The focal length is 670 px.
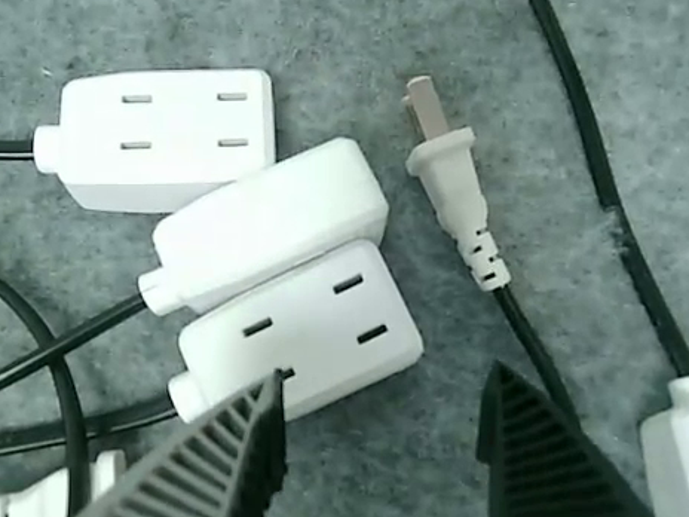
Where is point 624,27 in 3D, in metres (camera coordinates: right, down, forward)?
(0.062, -0.051, 0.152)

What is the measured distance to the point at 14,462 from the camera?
5.33 inches

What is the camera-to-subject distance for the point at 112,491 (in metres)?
0.088

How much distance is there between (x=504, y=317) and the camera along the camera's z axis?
0.144m

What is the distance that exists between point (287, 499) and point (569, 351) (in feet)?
0.218

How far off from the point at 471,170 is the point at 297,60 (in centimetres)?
4.7

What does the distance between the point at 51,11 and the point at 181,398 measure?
0.299ft

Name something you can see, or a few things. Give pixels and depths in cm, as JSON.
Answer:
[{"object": "white two-prong plug", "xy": [453, 181], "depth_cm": 13.5}]

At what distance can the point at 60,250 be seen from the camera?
14.3 cm

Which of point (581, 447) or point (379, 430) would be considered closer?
point (581, 447)

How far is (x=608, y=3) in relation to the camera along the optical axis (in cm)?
15.4

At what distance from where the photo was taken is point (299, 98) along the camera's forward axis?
15.0 centimetres

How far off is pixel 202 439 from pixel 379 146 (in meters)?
0.077

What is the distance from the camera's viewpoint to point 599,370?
0.469ft

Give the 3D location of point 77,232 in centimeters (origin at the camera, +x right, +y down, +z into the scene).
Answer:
(-5.6, -0.5, 14.4)

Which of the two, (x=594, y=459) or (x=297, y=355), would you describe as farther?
(x=297, y=355)

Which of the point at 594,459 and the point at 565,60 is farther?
the point at 565,60

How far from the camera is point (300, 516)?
13.6 centimetres
